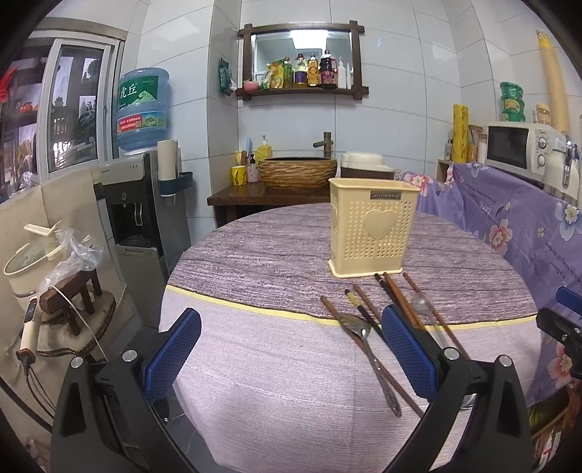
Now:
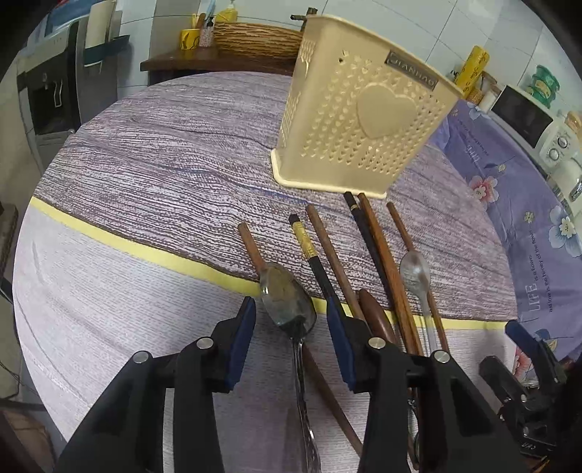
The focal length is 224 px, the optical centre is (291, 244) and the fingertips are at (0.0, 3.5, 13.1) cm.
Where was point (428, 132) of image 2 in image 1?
[410, 222]
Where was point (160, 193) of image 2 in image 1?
[272, 287]
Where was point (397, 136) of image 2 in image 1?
[392, 232]
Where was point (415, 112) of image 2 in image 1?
[396, 215]
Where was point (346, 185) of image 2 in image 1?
[374, 270]
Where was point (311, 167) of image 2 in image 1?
[352, 265]
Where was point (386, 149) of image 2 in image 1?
[389, 241]
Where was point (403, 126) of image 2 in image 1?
[393, 225]
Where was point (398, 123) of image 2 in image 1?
[389, 225]
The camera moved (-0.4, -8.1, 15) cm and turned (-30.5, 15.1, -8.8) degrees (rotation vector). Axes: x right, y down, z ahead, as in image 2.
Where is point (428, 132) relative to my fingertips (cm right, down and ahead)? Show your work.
In image 1: (410, 222)
Lens distortion: too large to triangulate
Depth by eye ~ 16.1 cm
Right of the camera ~ 12.8 cm
Down from the camera ~ -10.4 cm
Offset = (right, down, depth) - fingertips = (12.8, -10.4, 16.1) - (0.0, 3.5, 13.1) = (12.8, -13.9, 3.0) cm
Is that point where the fingertips would close? no
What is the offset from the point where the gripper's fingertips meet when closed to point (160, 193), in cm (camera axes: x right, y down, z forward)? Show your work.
In image 1: (272, 287)
Lens distortion: too large to triangulate
Depth by eye ~ 16.1 cm
Right of the camera ~ -11.0 cm
Down from the camera ~ -4.2 cm
Offset = (right, down, depth) - fingertips = (-11.0, -4.2, 16.1) - (0.0, 3.5, 13.1) = (-11.0, -7.7, 3.0) cm
Is that point where the fingertips would close? no
